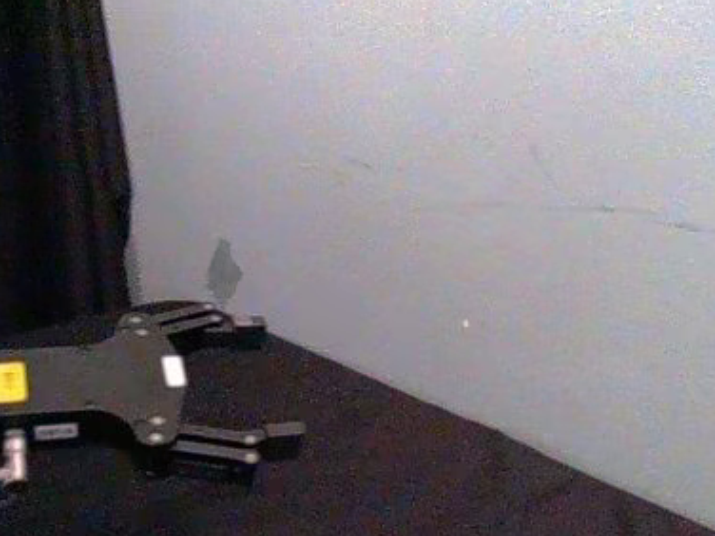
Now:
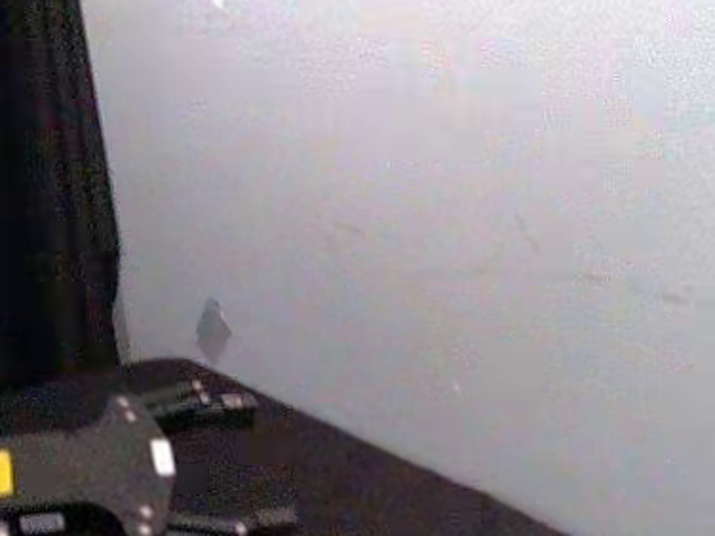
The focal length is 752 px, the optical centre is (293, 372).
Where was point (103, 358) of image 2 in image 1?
[115, 299]
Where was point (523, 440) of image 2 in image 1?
[533, 375]
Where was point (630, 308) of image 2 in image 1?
[643, 239]
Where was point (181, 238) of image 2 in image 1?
[193, 179]
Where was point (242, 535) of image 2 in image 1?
[251, 444]
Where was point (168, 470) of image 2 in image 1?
[179, 383]
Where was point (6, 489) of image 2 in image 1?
[21, 398]
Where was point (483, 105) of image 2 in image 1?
[501, 32]
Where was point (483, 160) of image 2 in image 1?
[499, 90]
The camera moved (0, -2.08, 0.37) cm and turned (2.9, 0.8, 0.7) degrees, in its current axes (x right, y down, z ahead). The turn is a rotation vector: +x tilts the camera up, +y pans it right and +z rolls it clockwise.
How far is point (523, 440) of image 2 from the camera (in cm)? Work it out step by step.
Same point in image 1: (533, 375)
Lens distortion: small
Without the rotation = (533, 375) rotated by (-2.9, -0.8, -0.7) degrees = (522, 410)
Parallax in y = 410 - 440 = -30 px
Pixels from centre = 410 - 372 = 38 px
Depth = (focal length · move down - pixels from centre · move ahead) / parallax = (752 · (-2.08) - 38 · 0.37) / (-30) = (-1564.16 - 14.06) / (-30) = -1578.22 / (-30) = 52.6 cm
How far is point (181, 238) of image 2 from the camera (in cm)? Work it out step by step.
Same point in image 1: (193, 179)
Lens distortion: small
Without the rotation = (193, 179) rotated by (-2.9, -0.8, -0.7) degrees = (181, 220)
Parallax in y = 220 - 238 = -18 px
Pixels from centre = 220 - 372 = -152 px
Depth = (focal length · move down - pixels from centre · move ahead) / parallax = (752 · (-2.08) - (-152) · 0.37) / (-18) = (-1564.16 - (-56.24)) / (-18) = -1507.92 / (-18) = 83.8 cm
